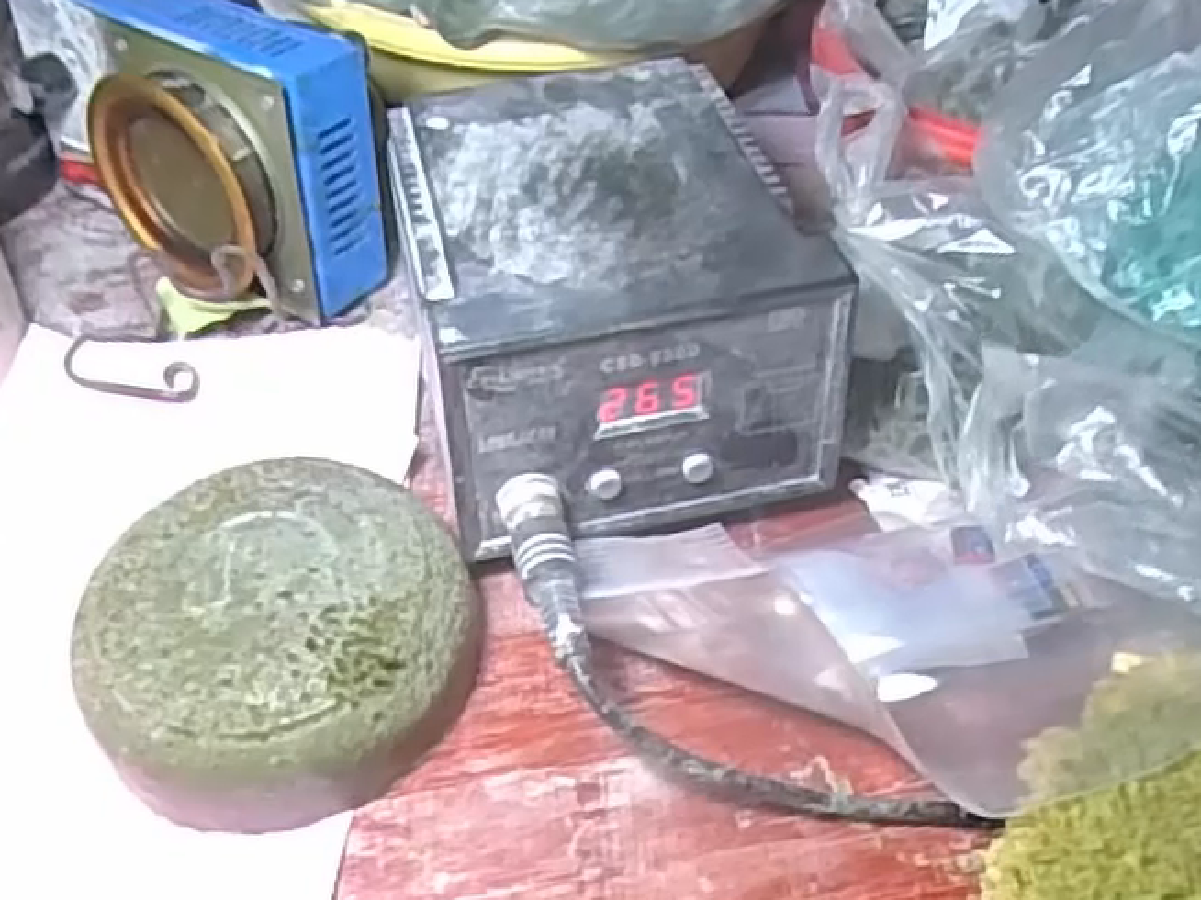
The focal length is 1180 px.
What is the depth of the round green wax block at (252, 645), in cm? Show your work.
Opposite edges: (69, 645), (481, 645)
Actual size ≈ 11.4 cm
Apparent size = 481 - 69 = 412 px
Depth = focal length · actual size / apparent size = 1180 · 11.4 / 412 = 32.7 cm
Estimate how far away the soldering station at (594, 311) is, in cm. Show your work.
Opposite edges: (587, 71), (672, 528)
Actual size ≈ 14.7 cm
Apparent size = √((672 - 587)² + (528 - 71)²) = 465 px
Depth = focal length · actual size / apparent size = 1180 · 14.7 / 465 = 37.3 cm
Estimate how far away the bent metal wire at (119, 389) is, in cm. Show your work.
Opposite edges: (63, 357), (199, 390)
Actual size ≈ 4.9 cm
Apparent size = √((199 - 63)² + (390 - 357)²) = 140 px
Depth = focal length · actual size / apparent size = 1180 · 4.9 / 140 = 41.3 cm
